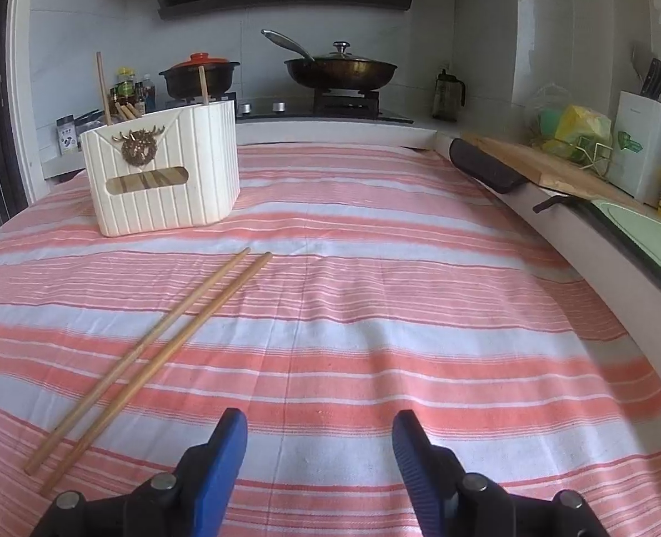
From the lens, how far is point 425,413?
0.491 ft

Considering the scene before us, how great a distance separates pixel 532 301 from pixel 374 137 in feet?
1.873

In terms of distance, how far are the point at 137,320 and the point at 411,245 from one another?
0.235 m

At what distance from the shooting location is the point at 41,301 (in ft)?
0.728

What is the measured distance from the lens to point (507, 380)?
0.556 ft

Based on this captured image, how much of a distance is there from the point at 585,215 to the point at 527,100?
66.4cm

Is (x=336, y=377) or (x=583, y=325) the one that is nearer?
(x=336, y=377)

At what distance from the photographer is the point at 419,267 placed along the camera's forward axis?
270mm

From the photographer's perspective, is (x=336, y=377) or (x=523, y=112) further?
(x=523, y=112)

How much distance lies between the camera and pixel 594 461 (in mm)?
116

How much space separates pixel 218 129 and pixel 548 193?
0.353 meters

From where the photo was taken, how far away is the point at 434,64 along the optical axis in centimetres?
110.0

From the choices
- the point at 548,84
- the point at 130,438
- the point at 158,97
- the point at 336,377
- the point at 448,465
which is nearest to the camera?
the point at 448,465

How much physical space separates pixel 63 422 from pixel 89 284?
14.8 centimetres

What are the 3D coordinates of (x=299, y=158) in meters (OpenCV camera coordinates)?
(-0.054, -0.199, 0.592)

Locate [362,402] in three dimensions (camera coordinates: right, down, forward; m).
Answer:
(0.016, 0.065, 0.157)

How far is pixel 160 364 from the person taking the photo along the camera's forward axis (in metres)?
0.172

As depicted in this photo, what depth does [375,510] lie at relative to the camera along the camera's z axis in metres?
0.108

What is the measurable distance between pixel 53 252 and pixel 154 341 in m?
0.246

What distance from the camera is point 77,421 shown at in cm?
13.0

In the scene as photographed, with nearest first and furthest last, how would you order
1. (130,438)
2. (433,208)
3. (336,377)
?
(130,438) < (336,377) < (433,208)

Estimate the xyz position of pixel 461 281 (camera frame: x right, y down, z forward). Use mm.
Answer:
(104, 8, 258)

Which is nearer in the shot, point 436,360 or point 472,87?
point 436,360
